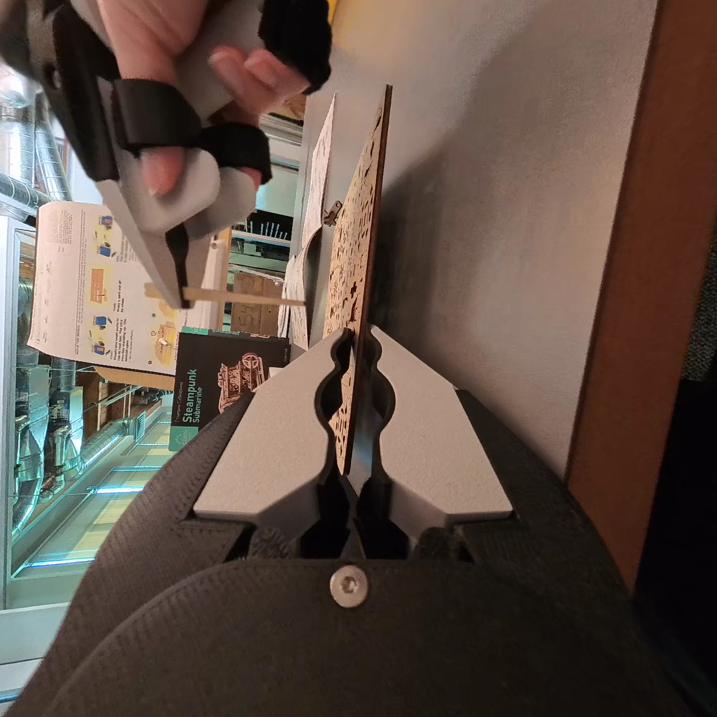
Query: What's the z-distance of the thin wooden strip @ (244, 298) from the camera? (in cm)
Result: 20.2 cm
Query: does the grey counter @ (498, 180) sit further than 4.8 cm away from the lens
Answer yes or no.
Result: yes
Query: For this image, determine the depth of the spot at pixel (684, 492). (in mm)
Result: 110 mm
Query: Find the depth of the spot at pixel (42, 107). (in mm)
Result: 2880 mm
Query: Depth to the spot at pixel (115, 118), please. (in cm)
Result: 14.1 cm
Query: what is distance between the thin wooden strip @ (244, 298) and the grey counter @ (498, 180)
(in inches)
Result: 6.0 in
